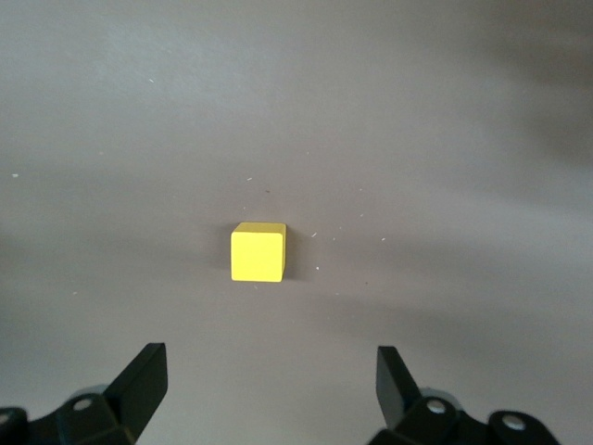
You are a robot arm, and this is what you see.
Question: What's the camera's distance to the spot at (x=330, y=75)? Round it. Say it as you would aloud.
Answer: Thirty-five centimetres.

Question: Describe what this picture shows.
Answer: A small yellow cube sits on a grey, speckled surface, with two black gripper fingers reaching in from the bottom corners.

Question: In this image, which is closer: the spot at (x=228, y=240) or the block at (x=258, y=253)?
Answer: The block at (x=258, y=253).

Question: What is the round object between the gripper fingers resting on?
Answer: It's not round but a cube, on a grey surface

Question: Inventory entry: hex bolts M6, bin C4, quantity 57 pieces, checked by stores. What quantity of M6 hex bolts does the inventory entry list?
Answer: The entry lists 57 pieces.

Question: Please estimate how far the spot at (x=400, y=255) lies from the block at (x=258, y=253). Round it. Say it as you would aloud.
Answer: Sixteen centimetres.

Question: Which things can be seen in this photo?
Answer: A yellow block, two black gripper fingers, a grey surface

